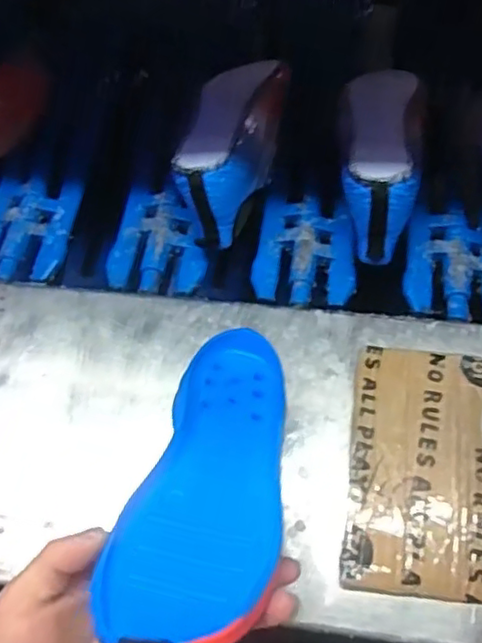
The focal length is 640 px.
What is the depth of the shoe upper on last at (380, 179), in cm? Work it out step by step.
Edge pixels: (380, 70), (380, 265)
Actual size ≈ 18.4 cm
Size in the image = 265 - 70 = 195 px
Depth = focal length × actual size / size in the image = 640 × 18.4 / 195 = 60.4 cm
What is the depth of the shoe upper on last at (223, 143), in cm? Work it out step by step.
Edge pixels: (274, 60), (196, 241)
Actual size ≈ 19.1 cm
Size in the image = √((274 - 196)² + (241 - 60)²) = 197 px
Depth = focal length × actual size / size in the image = 640 × 19.1 / 197 = 62.1 cm
